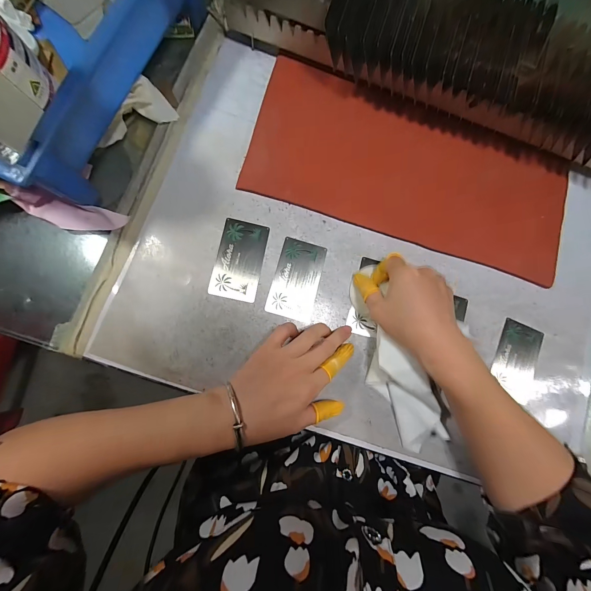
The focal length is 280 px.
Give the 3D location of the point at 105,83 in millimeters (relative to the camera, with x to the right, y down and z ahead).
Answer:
(-174, -194, 258)

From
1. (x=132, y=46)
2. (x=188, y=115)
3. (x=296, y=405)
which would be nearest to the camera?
(x=296, y=405)

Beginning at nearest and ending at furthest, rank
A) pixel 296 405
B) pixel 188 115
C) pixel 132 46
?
pixel 296 405 → pixel 132 46 → pixel 188 115

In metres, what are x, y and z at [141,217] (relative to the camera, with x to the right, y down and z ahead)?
(-0.166, -0.085, 0.305)

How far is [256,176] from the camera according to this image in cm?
32.2

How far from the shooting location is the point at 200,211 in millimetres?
311

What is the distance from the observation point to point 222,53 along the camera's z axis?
34.1 centimetres

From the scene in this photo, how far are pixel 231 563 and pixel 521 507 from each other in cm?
23.2

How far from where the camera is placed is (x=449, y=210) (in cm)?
34.9

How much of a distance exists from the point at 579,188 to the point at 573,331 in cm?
18.9

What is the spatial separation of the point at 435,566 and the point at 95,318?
1.106 feet

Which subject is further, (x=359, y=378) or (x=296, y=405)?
(x=359, y=378)

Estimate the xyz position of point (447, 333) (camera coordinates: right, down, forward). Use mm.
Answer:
(134, 33, 249)

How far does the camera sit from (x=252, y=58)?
343 mm

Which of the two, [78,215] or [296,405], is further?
[78,215]

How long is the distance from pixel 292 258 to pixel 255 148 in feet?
0.445

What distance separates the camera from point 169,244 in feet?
0.997

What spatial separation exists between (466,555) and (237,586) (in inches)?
5.17

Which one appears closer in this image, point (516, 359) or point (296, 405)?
point (296, 405)

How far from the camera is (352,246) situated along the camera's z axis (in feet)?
1.063

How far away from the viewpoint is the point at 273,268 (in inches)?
12.26

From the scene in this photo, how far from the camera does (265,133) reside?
1.072ft

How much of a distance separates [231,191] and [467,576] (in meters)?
0.357
